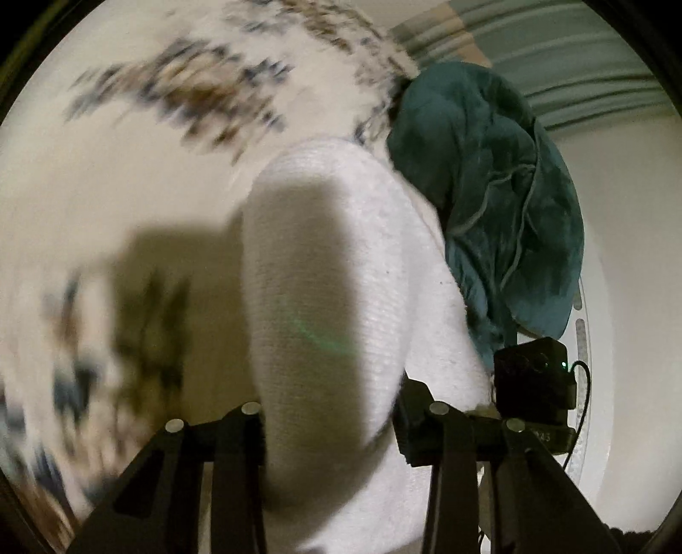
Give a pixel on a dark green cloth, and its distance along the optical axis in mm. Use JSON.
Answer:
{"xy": [490, 192], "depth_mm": 488}

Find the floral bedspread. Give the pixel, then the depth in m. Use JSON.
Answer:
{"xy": [128, 179], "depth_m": 0.127}

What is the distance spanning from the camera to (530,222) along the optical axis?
1.781 feet

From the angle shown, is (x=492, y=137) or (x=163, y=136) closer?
(x=163, y=136)

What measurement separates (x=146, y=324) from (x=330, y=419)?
133mm

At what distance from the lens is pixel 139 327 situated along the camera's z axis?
0.128 metres

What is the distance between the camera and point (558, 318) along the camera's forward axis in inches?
22.50

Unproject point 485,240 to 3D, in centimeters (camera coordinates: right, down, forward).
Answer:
(31.4, -11.2, 50.0)

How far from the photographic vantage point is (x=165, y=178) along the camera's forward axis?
15.0 centimetres

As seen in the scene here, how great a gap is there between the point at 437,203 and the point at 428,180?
53mm

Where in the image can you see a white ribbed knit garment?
(333,256)

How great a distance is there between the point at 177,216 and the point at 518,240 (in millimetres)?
707

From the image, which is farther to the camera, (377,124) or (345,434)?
(377,124)

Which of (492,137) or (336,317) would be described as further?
(492,137)

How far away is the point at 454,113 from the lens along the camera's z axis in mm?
386

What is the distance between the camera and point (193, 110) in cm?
16.6

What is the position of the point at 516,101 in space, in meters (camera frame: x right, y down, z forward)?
(0.519, -0.564, 0.486)

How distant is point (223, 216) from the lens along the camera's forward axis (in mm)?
186

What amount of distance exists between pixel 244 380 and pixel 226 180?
161 millimetres

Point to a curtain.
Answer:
[576, 56]

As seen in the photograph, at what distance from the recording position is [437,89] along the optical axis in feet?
1.252
